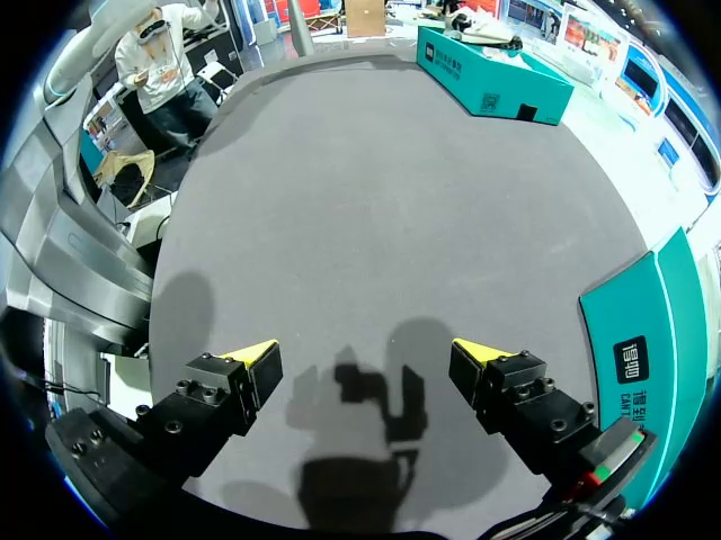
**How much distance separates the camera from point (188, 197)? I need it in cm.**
approx. 34.5 cm

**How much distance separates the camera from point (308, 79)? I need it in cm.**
approx. 52.6 cm

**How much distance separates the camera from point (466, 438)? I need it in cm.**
approx. 17.6 cm

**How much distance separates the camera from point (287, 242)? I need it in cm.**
approx. 28.8 cm

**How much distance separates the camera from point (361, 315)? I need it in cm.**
approx. 24.3 cm

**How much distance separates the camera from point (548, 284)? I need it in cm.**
approx. 24.0 cm

